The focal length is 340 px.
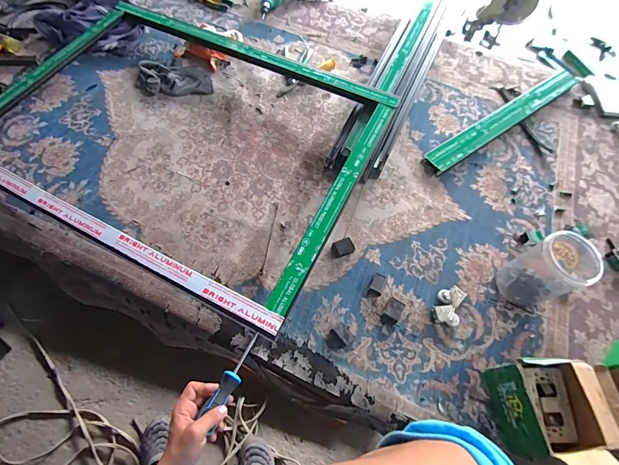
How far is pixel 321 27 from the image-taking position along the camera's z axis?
1235 millimetres

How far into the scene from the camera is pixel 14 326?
1307 mm

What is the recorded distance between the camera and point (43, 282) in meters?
1.310

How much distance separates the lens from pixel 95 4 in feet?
3.611

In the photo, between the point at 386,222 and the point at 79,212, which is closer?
the point at 79,212

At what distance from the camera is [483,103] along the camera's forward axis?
1.111m

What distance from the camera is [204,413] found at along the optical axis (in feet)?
1.663

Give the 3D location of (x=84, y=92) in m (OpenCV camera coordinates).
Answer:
(-0.654, -0.406, 0.942)

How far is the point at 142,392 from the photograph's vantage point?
1285mm

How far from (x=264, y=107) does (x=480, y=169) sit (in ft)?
2.049

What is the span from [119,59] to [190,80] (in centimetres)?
26.7

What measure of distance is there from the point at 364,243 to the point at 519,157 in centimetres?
55.2

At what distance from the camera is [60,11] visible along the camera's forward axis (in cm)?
107.3

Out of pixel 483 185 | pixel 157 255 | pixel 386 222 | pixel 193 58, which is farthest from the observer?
pixel 193 58

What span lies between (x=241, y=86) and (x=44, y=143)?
55.6 cm

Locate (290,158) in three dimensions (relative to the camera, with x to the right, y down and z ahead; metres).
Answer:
(-0.053, -0.195, 0.909)

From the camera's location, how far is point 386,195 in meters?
0.890

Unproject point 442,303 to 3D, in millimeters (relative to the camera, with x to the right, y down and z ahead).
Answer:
(280, 151, 761)

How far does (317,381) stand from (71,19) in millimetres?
1310

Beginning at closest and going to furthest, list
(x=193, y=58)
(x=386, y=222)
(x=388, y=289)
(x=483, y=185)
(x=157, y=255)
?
1. (x=157, y=255)
2. (x=388, y=289)
3. (x=386, y=222)
4. (x=483, y=185)
5. (x=193, y=58)

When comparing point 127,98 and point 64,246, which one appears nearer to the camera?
point 64,246

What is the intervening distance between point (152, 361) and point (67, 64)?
110.2cm

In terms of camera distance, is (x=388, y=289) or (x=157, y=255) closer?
(x=157, y=255)
